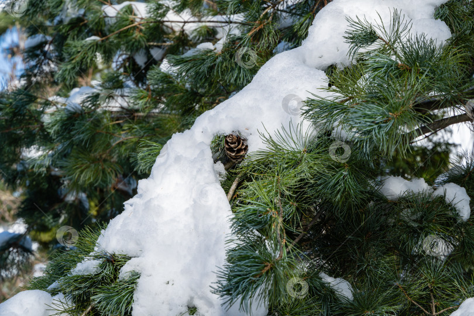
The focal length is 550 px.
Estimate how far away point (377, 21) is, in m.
1.17
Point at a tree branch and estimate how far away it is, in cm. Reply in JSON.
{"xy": [439, 125], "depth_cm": 131.0}
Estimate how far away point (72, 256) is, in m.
1.17
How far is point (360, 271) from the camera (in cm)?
128.8
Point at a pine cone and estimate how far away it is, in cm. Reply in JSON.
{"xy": [235, 147], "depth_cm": 111.1}
